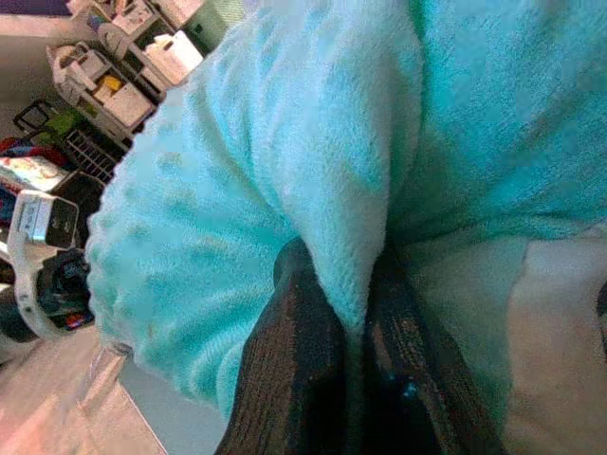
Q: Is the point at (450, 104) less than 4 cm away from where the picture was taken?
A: nope
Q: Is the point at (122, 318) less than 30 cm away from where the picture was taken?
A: yep
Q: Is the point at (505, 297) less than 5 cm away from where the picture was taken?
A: nope
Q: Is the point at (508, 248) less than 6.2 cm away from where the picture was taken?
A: nope
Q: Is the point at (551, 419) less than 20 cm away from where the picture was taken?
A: yep
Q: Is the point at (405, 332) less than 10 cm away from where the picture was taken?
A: yep
